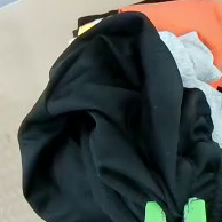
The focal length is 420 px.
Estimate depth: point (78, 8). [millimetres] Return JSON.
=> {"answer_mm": 581}
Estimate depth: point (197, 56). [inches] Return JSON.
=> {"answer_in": 16.7}
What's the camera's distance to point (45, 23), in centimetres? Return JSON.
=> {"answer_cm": 58.7}
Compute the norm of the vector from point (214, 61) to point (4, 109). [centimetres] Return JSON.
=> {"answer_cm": 30.4}
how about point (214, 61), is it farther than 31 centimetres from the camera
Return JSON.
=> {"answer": true}
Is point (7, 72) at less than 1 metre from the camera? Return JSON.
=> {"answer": true}
